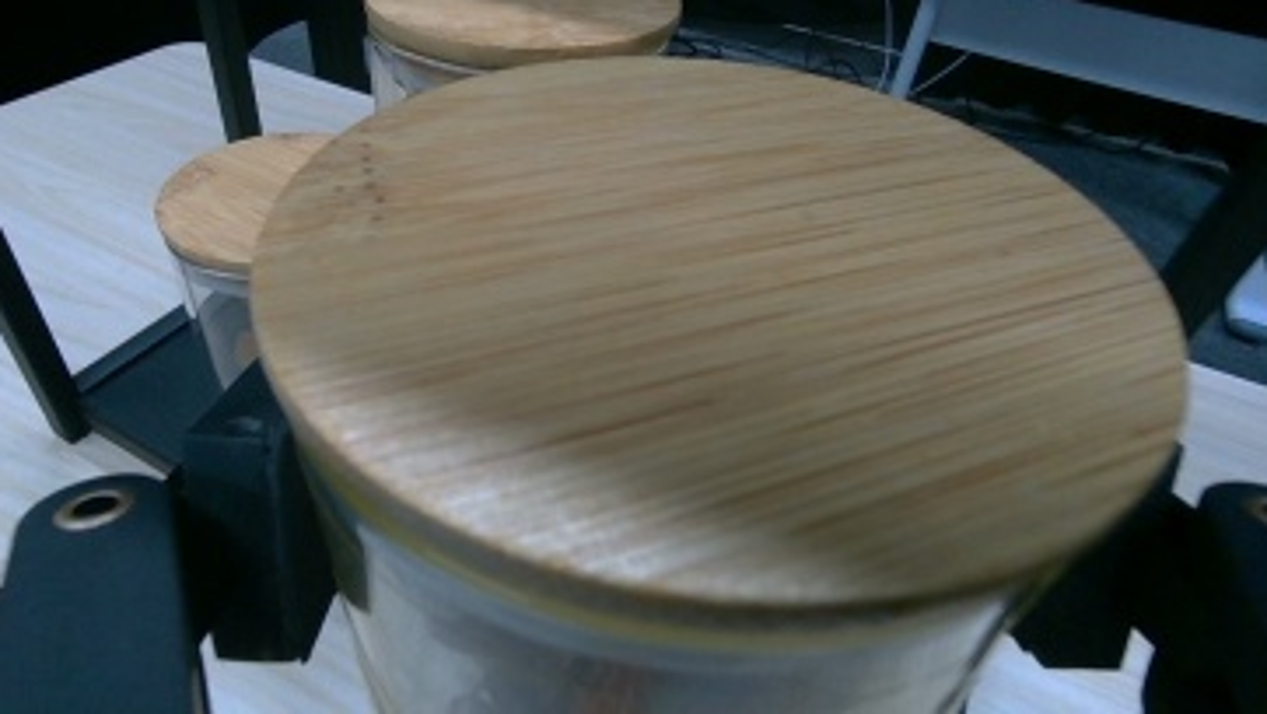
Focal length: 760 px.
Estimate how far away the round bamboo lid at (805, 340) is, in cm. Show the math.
Real size ≈ 7.8 cm
Edges: (255, 328), (1179, 349)
Size in the image = √((1179 − 255)² + (349 − 328)²) = 924 px
Depth = focal length × real size / size in the image = 760 × 7.8 / 924 = 6.4 cm
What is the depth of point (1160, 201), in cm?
169.2
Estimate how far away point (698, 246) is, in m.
0.07
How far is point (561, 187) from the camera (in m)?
0.08
